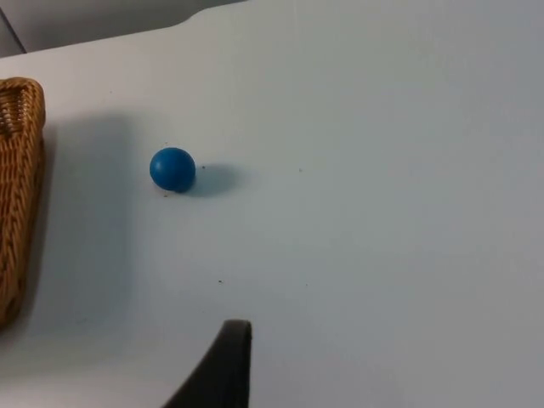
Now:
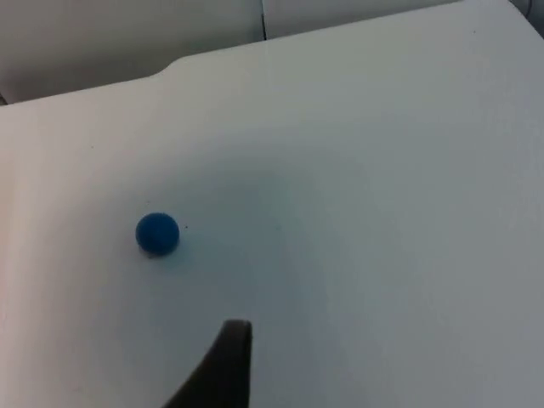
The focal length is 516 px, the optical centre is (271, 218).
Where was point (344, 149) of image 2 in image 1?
[373, 91]
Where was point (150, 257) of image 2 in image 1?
[165, 195]
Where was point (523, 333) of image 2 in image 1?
out of view
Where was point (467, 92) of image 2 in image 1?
[507, 35]
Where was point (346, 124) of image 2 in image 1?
[376, 68]
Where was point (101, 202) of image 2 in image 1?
[117, 143]
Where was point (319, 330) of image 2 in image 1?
[342, 267]
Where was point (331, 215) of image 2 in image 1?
[358, 155]
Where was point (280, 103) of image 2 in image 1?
[306, 48]
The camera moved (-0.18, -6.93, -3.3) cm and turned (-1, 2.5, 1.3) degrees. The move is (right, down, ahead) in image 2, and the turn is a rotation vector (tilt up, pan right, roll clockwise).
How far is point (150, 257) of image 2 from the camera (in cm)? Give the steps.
Match in image 1: (165, 195)
Lens distortion: small
Without the rotation = (165, 195) rotated by (1, -2.5, -1.3) degrees = (141, 188)
Shift in y = 188 - 257 = -69 px
Pixels from centre = 188 - 218 = -30 px
Depth = (focal length · move down - pixels from centre · move ahead) / shift = (516 · (-6.93) - (-30) · (-3.3)) / (-69) = (-3575.88 - 99) / (-69) = -3674.88 / (-69) = 53.3 cm
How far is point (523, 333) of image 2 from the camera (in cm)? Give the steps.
Match in image 1: out of view, so can't triangulate
Depth by eye ≈ 45.0 cm
